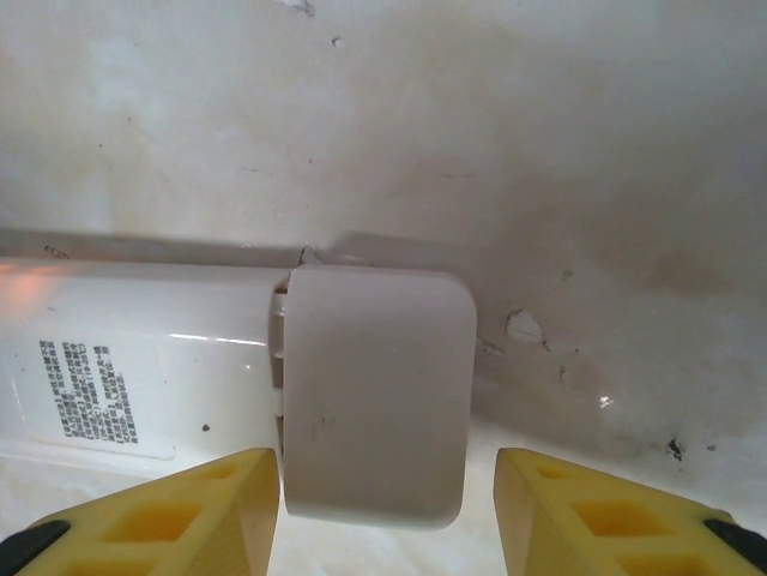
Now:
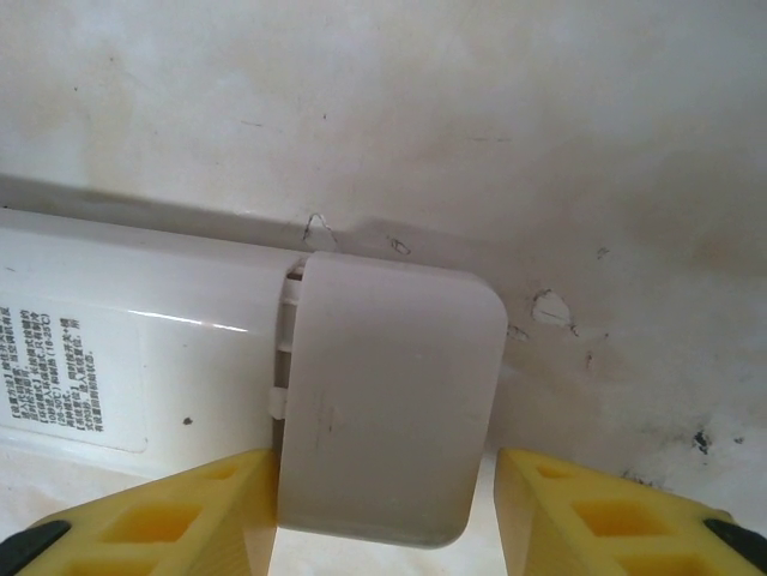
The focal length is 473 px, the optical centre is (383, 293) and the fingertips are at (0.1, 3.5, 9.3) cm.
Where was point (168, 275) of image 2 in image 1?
[178, 301]
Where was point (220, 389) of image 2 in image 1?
[229, 397]
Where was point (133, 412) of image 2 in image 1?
[160, 424]
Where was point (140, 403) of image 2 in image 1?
[166, 416]
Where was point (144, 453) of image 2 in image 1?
[173, 459]
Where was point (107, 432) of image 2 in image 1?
[141, 443]
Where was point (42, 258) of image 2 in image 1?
[75, 296]
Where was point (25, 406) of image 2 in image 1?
[74, 425]
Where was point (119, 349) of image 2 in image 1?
[143, 369]
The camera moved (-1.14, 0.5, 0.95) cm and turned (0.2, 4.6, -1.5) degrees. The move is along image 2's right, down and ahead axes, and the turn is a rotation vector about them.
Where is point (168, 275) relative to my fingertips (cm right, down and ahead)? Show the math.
In image 1: (178, 301)
Lens distortion: small
With the camera's turn undone = (178, 301) rotated by (-0.2, -4.6, 1.5) degrees = (131, 297)
Disparity in x = 131 - 168 = -37 px
Pixels from centre = 131 - 383 = -252 px
Depth = (focal length · move right - pixels from centre · move ahead) / disparity = (473 · (-1.14) - (-252) · 0.95) / (-37) = (-539.22 - (-239.4)) / (-37) = -299.82 / (-37) = 8.1 cm
Right of the camera = (x - centre x) · depth / focal length = (168 - 383) · 8.1 / 473 = -3.7 cm
Down from the camera = (y - centre y) · depth / focal length = (275 - 293) · 8.1 / 473 = -0.3 cm
From the fingertips = (right, down, depth) - fingertips = (-3.7, -0.3, 8.1) - (0.1, 3.5, 9.3) = (-3.8, -3.8, -1.2) cm
Between the fingers? no
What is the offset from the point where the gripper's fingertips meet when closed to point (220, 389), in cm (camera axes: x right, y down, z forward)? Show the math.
In image 1: (229, 397)
Lens distortion: small
With the camera's turn undone = (229, 397) rotated by (-0.2, -4.6, 1.5) degrees = (183, 397)
Disparity in x = 183 - 220 = -37 px
Pixels from centre = 183 - 383 = -200 px
Depth = (focal length · move right - pixels from centre · move ahead) / disparity = (473 · (-1.14) - (-200) · 0.95) / (-37) = (-539.22 - (-190)) / (-37) = -349.22 / (-37) = 9.4 cm
Right of the camera = (x - centre x) · depth / focal length = (220 - 383) · 9.4 / 473 = -3.2 cm
Down from the camera = (y - centre y) · depth / focal length = (389 - 293) · 9.4 / 473 = 1.9 cm
From the fingertips = (right, down, depth) - fingertips = (-3.2, 1.9, 9.4) - (0.1, 3.5, 9.3) = (-3.3, -1.6, 0.1) cm
Between the fingers? maybe
